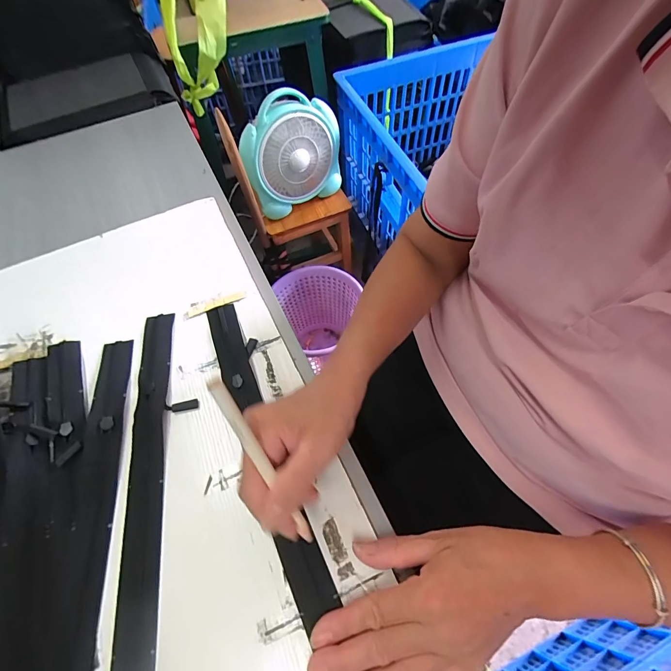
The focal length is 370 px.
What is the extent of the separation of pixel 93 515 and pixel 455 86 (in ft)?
4.161

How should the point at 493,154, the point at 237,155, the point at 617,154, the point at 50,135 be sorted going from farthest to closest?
the point at 237,155
the point at 50,135
the point at 493,154
the point at 617,154

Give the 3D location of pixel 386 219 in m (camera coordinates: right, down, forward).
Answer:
(0.136, -0.307, 0.979)

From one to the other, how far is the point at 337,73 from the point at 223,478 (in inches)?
38.44

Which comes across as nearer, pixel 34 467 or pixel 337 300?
pixel 34 467

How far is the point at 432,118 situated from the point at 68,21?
904mm

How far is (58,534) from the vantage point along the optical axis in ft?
0.988

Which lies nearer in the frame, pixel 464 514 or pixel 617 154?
pixel 617 154

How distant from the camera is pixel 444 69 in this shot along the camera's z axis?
1.012m

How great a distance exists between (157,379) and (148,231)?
0.778 feet

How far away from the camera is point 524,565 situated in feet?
0.835

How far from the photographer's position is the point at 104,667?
25.8 cm

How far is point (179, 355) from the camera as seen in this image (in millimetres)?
378

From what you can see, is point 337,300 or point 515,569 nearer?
point 515,569

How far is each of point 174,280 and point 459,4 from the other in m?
1.314

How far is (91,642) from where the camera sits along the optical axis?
0.266 metres

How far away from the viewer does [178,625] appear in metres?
0.265

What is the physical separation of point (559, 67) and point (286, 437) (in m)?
0.265

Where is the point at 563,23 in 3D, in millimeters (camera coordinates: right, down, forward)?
(114, -156, 185)

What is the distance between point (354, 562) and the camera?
28.4cm

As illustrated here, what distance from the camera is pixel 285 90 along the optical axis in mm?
750

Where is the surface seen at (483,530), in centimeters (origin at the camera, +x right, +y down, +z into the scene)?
(11.1, 14.6, 27.7)

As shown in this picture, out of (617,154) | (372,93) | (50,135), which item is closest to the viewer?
(617,154)
